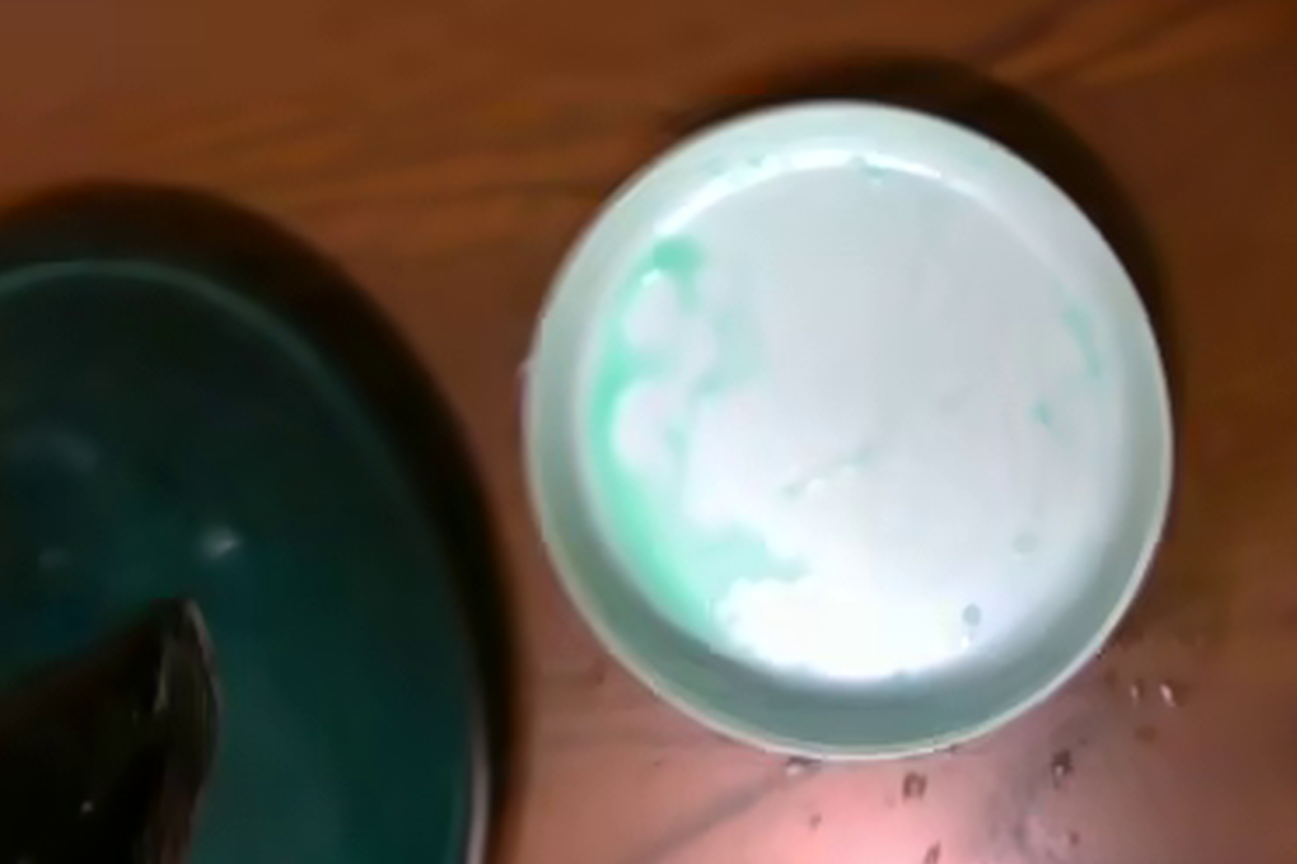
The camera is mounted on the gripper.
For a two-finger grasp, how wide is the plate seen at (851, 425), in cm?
The plate seen at (851, 425): about 18.9 centimetres.
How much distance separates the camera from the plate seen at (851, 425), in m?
Looks like 0.343 metres.
